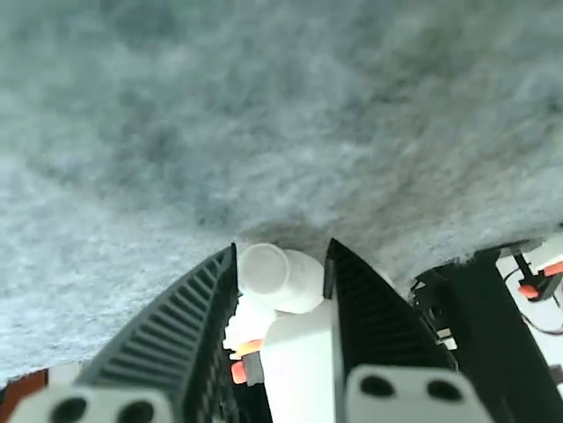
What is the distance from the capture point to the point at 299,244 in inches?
5.74

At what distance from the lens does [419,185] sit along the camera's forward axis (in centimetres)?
12.5

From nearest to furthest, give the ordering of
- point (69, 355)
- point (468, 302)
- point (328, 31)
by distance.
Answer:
point (328, 31) < point (69, 355) < point (468, 302)

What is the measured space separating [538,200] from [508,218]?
0.054 ft

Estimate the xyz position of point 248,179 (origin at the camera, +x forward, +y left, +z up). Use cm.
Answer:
(9.5, 0.8, 0.8)

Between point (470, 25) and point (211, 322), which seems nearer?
point (470, 25)

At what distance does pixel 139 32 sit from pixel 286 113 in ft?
0.100

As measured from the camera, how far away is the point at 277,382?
0.164 m

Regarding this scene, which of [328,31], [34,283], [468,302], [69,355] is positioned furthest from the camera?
[468,302]

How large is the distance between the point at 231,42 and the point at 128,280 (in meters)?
0.098

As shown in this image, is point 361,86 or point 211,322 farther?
point 211,322

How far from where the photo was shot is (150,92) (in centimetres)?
6.6

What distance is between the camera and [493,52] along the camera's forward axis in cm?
7.5

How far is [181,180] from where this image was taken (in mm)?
90

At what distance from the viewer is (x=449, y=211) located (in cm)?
15.4

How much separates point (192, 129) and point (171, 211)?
0.031m

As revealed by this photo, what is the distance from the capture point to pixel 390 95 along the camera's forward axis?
0.080 m

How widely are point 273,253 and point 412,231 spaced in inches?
2.66

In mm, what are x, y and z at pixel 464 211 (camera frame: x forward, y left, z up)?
(159, -74, 0)

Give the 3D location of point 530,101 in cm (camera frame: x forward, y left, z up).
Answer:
(9.2, -5.8, 2.6)

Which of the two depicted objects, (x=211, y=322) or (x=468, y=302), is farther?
(x=468, y=302)

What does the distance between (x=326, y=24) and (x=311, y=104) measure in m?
0.017

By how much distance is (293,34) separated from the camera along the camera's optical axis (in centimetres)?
6.2
